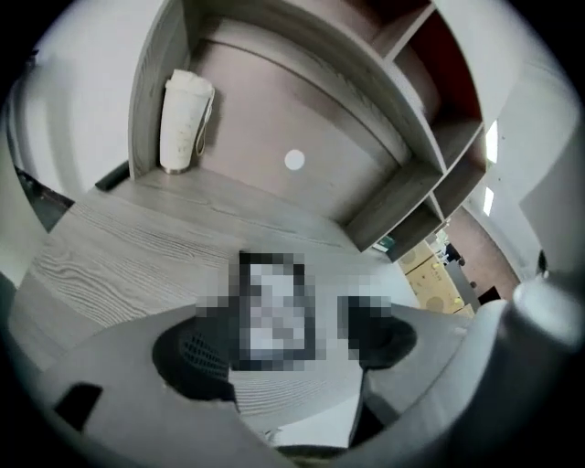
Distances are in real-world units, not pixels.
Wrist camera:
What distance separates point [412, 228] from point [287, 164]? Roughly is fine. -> 55 centimetres
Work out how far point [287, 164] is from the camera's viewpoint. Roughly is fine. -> 31 centimetres
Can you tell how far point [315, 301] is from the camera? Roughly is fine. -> 17 centimetres
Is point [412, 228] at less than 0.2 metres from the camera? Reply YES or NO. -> NO
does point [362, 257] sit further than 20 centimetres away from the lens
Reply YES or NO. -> YES
